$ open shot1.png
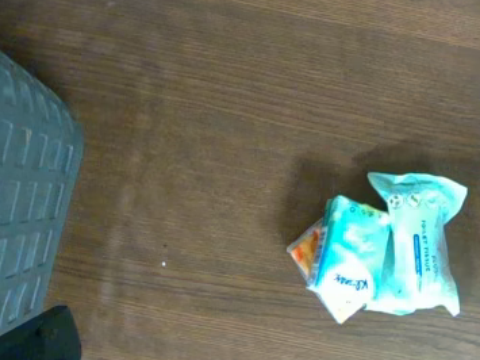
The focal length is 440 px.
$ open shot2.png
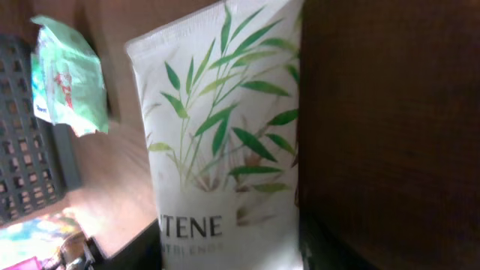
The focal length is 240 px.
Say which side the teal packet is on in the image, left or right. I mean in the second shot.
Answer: left
